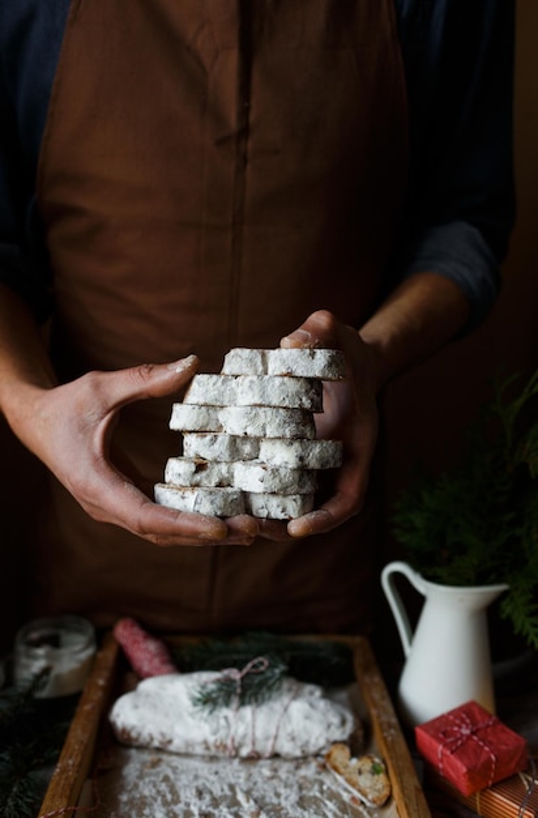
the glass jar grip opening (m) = 0.08
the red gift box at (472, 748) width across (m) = 0.07
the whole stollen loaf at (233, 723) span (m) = 0.22
